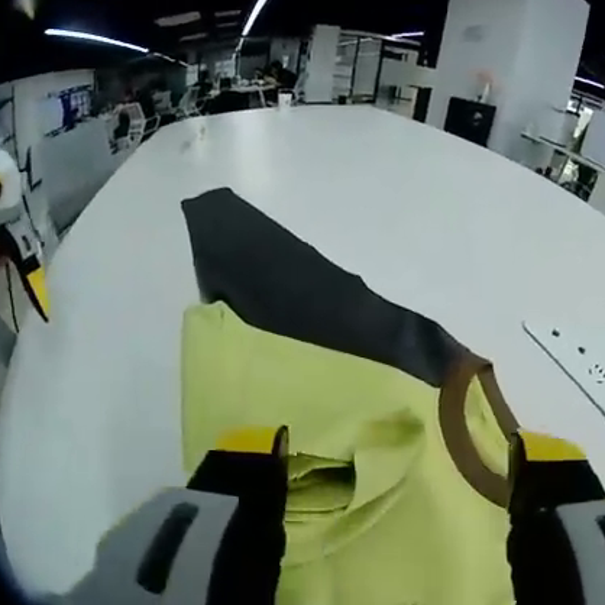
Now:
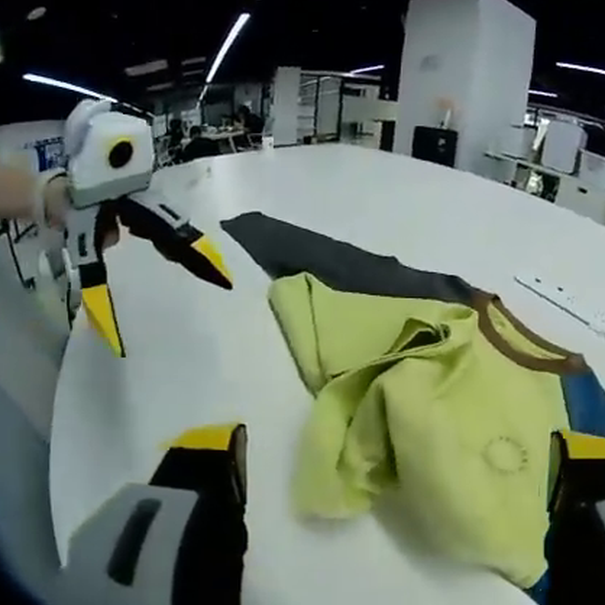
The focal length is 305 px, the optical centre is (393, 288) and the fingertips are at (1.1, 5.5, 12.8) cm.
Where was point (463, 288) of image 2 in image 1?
[442, 349]
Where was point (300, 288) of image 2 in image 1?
[212, 324]
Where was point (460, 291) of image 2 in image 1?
[435, 355]
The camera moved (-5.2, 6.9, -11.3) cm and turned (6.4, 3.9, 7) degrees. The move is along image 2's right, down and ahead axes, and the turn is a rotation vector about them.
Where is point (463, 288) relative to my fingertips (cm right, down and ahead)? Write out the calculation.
Match in image 1: (442, 349)
Lens distortion: small
Corrected for the turn = (442, 349) rotated by (-6.4, -3.9, -7) degrees = (431, 379)
Shift in y = 379 - 288 = 91 px
Pixels from centre = 379 - 288 = 91 px
Depth = (focal length * move down - pixels from centre * move ahead) / shift = (305 * 6.9 - 91 * (-11.3)) / 91 = (2104.5 - (-1028.3)) / 91 = 3132.8 / 91 = 34.4 cm
Right of the camera = (x - centre x) * depth / focal length = (463 - 393) * 34.4 / 305 = 7.9 cm
Down from the camera = (y - centre y) * depth / focal length = (288 - 288) * 34.4 / 305 = 0.0 cm
Offset = (right, down, depth) - fingertips = (7.9, 0.0, 34.4) - (1.1, 5.5, 12.8) = (6.8, -5.5, 21.6) cm
Between the fingers? no
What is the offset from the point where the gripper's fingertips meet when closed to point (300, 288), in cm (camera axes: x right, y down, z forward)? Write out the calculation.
Match in image 1: (212, 324)
Lens distortion: too large to triangulate
Estimated depth: about 30.3 cm
Right of the camera: about -9.6 cm
Down from the camera: about 0.1 cm
Offset = (right, down, depth) - fingertips = (-9.6, 0.1, 30.3) - (1.1, 5.5, 12.8) = (-10.7, -5.4, 17.5) cm
Between the fingers? no
